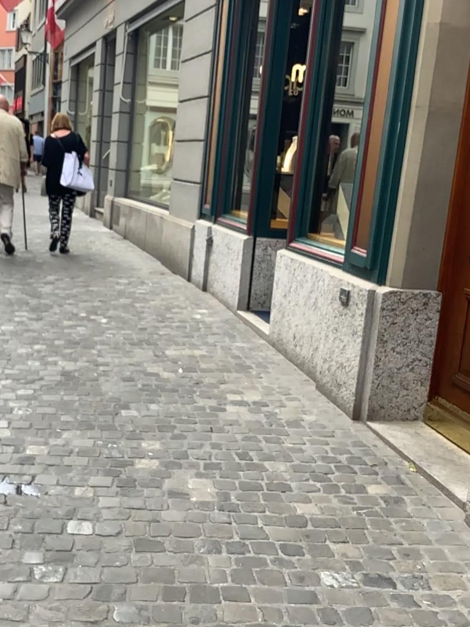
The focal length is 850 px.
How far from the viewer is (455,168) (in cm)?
411

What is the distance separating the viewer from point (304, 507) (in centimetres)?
322

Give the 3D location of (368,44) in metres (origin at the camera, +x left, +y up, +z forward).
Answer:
(-0.68, 1.38, 4.43)

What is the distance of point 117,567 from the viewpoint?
2.63 metres

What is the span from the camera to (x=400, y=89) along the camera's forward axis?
13.6ft

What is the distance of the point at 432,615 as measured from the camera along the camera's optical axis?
8.32 feet

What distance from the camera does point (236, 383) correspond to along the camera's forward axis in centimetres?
470

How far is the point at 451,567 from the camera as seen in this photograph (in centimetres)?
284

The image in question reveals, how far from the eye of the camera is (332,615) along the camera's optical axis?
2.49m

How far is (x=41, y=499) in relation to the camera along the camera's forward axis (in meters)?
3.05

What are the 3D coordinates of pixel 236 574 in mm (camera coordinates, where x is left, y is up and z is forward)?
(-4, -815, 2661)

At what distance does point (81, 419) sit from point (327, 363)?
58.4 inches

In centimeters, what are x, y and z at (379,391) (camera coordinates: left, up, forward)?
(-72, -39, 428)

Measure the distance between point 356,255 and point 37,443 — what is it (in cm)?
190
